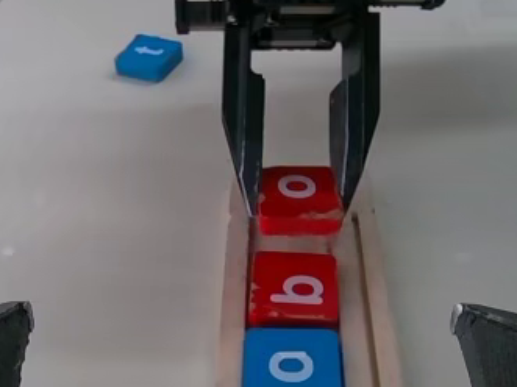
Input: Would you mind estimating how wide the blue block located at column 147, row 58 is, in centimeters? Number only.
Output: 3.4
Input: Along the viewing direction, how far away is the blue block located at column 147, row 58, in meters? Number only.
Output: 0.345
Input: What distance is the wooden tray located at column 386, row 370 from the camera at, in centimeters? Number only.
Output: 20.0
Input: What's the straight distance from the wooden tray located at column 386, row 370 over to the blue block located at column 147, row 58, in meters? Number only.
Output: 0.232
